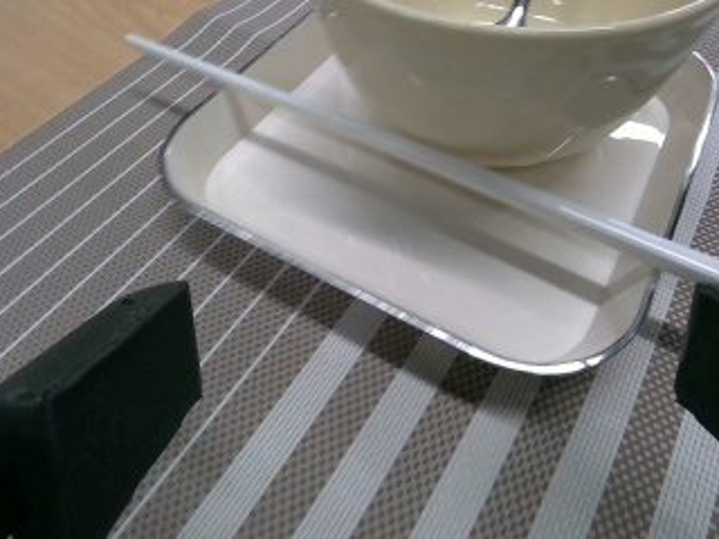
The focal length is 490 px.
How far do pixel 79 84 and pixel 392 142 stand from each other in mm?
150

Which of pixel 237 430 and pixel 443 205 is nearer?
pixel 237 430

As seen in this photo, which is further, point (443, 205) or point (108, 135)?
point (108, 135)

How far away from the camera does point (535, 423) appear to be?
120mm

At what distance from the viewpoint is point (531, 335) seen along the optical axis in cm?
13.1

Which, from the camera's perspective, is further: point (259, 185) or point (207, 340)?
point (259, 185)

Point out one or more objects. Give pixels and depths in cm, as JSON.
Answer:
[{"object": "plate", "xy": [389, 270], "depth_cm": 14.7}, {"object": "bowl", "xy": [513, 77], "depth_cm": 10.8}]

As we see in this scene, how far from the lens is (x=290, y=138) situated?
0.594 ft

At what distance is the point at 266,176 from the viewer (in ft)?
0.56

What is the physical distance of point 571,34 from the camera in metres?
0.10

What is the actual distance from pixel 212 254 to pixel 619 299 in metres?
0.12

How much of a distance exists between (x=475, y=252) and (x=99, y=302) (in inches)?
4.51

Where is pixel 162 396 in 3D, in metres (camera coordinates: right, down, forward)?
(-0.030, 0.020, 0.078)

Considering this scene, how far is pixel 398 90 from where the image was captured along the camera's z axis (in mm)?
128

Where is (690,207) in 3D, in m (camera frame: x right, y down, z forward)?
(0.109, -0.020, 0.153)

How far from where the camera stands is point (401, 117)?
139 millimetres

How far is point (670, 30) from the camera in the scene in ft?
0.33
